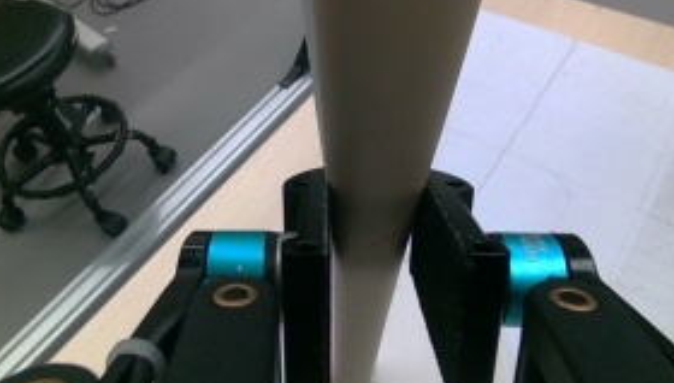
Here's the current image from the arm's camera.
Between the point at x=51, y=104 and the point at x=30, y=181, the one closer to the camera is the point at x=51, y=104.
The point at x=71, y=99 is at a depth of one hundred thirty-three centimetres.
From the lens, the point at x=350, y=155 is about nine centimetres away.
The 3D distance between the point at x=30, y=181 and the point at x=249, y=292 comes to one hundred fifty-one centimetres.
